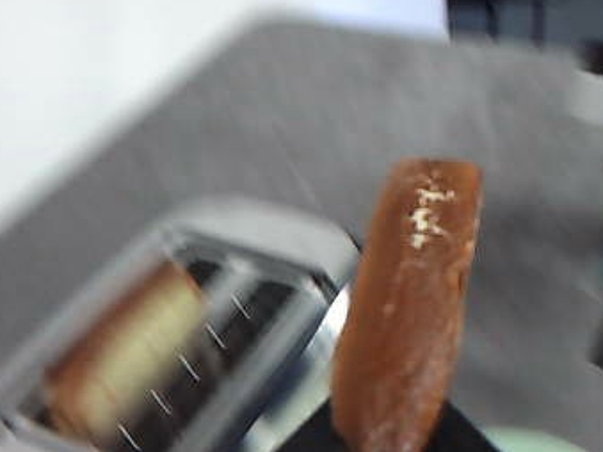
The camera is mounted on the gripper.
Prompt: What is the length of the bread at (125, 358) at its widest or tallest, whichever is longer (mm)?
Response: 100 mm.

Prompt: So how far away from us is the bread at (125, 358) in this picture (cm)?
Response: 41.3 cm.

